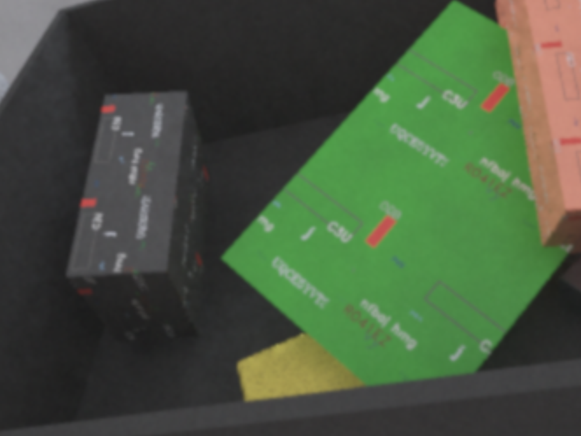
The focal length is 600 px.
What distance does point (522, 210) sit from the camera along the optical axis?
356 millimetres

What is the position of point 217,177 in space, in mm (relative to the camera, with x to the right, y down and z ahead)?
(-69, -39, 591)

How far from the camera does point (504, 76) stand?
0.391 metres

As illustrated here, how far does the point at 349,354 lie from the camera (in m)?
0.352

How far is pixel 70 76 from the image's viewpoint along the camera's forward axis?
0.529m

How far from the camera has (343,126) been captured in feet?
1.332

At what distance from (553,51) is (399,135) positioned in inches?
4.20

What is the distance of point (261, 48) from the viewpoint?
1.796 feet

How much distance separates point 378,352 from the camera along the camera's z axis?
0.348 m

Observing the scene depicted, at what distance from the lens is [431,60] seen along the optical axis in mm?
408

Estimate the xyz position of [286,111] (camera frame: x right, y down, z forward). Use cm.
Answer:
(-0.3, -10.5, 59.7)

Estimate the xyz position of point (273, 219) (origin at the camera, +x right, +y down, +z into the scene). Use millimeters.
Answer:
(-10, 1, 394)

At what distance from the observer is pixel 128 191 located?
1.382ft
